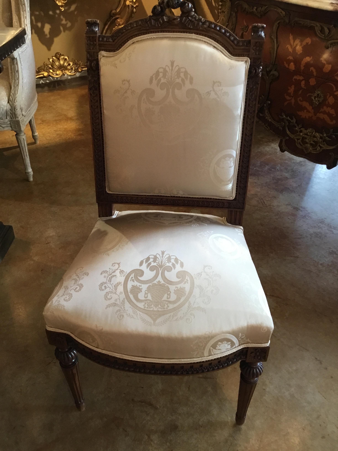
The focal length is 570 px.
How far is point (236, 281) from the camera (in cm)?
133.5
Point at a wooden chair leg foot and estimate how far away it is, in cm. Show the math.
Pixel: (247, 388)
Edge pixels: (239, 424), (252, 363)
Apparent span = sqrt((252 - 239)^2 + (424 - 363)^2) = 62 px
Real span ≈ 15.3 cm
Depth = focal length * real span / apparent span = 570 * 15.3 / 62 = 140.7 cm
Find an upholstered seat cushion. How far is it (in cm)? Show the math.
Pixel: (162, 290)
Edge pixels: (56, 288), (263, 293)
Apparent span = sqrt((263 - 56)^2 + (293 - 288)^2) = 207 px
Real span ≈ 48.0 cm
Depth = focal length * real span / apparent span = 570 * 48.0 / 207 = 132.2 cm
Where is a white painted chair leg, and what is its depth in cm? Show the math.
Pixel: (24, 153)
Edge pixels: (19, 130), (30, 181)
Apparent span = sqrt((30 - 19)^2 + (181 - 130)^2) = 52 px
Real span ≈ 22.0 cm
Depth = focal length * real span / apparent span = 570 * 22.0 / 52 = 241.2 cm
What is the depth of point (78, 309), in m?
1.296
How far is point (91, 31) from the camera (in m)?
1.362
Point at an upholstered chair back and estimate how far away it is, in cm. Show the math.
Pixel: (172, 110)
Edge pixels: (172, 204), (174, 2)
Apparent span = sqrt((174 - 172)^2 + (204 - 2)^2) = 202 px
Real span ≈ 49.9 cm
Depth = focal length * real span / apparent span = 570 * 49.9 / 202 = 140.8 cm
